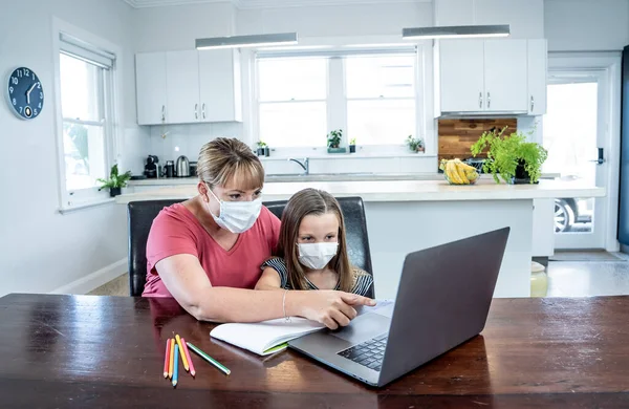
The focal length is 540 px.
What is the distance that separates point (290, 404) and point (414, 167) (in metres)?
4.76

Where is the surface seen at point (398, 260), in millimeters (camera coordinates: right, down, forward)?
(459, 305, 2924)

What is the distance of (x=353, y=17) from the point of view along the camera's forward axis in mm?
5355

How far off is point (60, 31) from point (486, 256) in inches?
158

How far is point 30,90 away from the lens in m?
3.65

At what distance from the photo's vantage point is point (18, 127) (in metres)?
3.55

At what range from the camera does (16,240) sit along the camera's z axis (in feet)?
11.6

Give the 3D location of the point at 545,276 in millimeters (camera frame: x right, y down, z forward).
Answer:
(1797, 558, 4184)

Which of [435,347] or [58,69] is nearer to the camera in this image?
[435,347]

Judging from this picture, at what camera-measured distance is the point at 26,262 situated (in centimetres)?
364

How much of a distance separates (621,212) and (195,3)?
4.69 metres

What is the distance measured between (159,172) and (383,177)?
2.25 m

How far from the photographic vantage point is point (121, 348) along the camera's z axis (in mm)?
1034

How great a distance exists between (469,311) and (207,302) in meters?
0.55

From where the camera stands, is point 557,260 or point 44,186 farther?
point 557,260

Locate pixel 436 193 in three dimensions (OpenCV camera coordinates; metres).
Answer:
(0.61, -0.06, 2.70)

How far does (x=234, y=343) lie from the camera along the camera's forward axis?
103 centimetres

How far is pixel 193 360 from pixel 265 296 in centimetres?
24

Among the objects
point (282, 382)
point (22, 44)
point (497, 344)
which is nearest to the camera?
point (282, 382)

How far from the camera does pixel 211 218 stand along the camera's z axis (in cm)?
150

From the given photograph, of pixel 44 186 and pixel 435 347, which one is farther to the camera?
pixel 44 186

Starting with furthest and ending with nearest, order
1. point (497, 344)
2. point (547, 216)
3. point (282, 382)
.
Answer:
point (547, 216) → point (497, 344) → point (282, 382)

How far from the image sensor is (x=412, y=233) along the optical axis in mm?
2891
